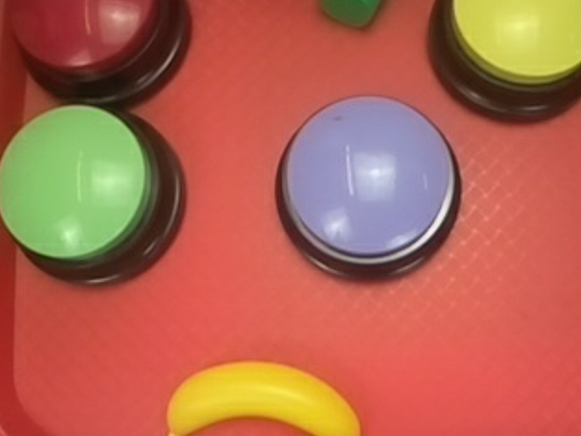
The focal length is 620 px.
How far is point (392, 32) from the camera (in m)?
0.30
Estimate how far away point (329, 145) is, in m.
0.27
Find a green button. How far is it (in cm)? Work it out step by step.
Location: (71, 182)
Edge pixels: (73, 106), (73, 258)
Span in pixels = 258 − 106 = 152 px
Actual span ≈ 6.8 cm
Depth = focal length × actual span ÷ span in pixels = 620 × 6.8 ÷ 152 = 27.7 cm
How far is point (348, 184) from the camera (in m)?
0.27
